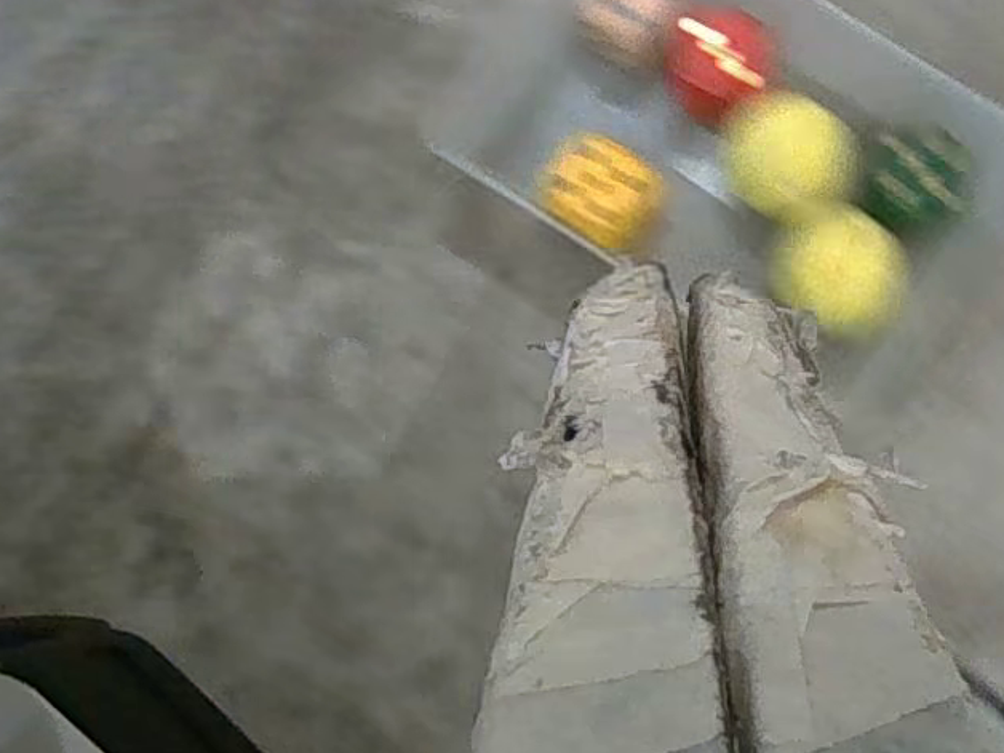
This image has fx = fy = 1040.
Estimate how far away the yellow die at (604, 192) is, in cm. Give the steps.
Actual size ≈ 6.4 cm
Opposite edges: (552, 158), (653, 224)
Size in pixels = √((653 − 552)² + (224 − 158)²) = 121 px
Depth = focal length × actual size ÷ size in pixels = 1040 × 6.4 ÷ 121 = 55.0 cm
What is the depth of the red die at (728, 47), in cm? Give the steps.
Actual size ≈ 5.9 cm
Opposite edges: (671, 91), (762, 22)
Size in pixels = √((762 − 671)² + (91 − 22)²) = 114 px
Depth = focal length × actual size ÷ size in pixels = 1040 × 5.9 ÷ 114 = 53.8 cm
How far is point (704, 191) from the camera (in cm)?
58.7
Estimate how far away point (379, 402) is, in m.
0.59
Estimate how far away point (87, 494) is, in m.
0.59
